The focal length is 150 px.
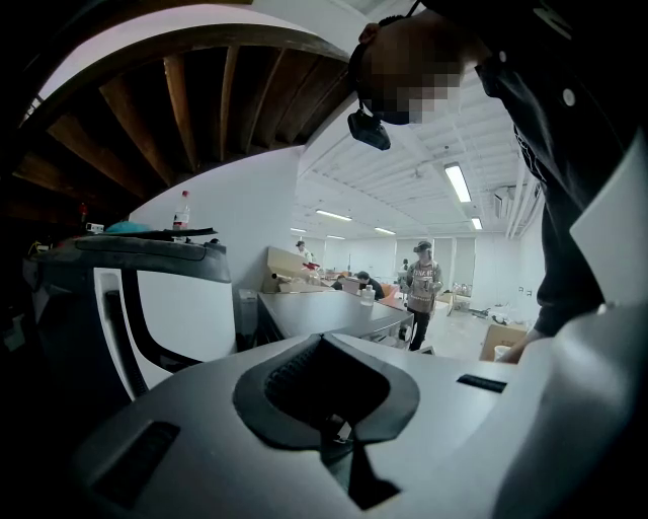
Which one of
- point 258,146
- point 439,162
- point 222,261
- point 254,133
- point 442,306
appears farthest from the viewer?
point 442,306

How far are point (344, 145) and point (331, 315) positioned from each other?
216.5cm

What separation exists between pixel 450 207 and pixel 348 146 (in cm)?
285.4

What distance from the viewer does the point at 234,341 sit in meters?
0.440

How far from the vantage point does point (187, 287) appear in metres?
0.298

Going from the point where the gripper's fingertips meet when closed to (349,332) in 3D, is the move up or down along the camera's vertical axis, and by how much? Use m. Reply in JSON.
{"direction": "down", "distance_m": 0.164}

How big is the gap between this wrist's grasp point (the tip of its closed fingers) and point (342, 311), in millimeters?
545

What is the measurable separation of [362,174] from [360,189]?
1.874 feet

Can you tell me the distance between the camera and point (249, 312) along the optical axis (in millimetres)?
1152

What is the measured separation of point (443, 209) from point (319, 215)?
10.839 feet

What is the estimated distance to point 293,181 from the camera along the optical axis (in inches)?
69.70

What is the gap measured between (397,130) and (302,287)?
5.701 feet

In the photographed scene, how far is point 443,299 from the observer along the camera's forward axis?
3095 millimetres

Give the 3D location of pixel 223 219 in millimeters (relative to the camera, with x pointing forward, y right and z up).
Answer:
(1360, -978, 408)

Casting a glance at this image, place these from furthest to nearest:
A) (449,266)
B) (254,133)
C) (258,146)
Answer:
(449,266)
(258,146)
(254,133)

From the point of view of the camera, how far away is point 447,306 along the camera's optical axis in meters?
2.867

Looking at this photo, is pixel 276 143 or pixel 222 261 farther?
pixel 276 143

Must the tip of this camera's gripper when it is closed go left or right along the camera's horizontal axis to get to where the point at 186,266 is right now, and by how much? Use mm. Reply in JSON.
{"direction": "left", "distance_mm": 340}

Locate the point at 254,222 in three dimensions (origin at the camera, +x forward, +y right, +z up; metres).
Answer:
(1.558, -0.715, 0.407)

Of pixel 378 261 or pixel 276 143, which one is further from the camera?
pixel 378 261

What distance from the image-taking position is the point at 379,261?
4602 mm

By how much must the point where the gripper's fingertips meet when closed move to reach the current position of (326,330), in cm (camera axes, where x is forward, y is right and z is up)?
(32.0, 1.0, -15.8)

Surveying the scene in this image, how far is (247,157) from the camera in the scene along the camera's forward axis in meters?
1.377

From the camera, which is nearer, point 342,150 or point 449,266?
point 342,150

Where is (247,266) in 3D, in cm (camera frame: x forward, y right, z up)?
(155.8, -78.8, -6.6)

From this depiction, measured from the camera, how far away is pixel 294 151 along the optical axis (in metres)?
1.705

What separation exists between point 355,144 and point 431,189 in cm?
177.3
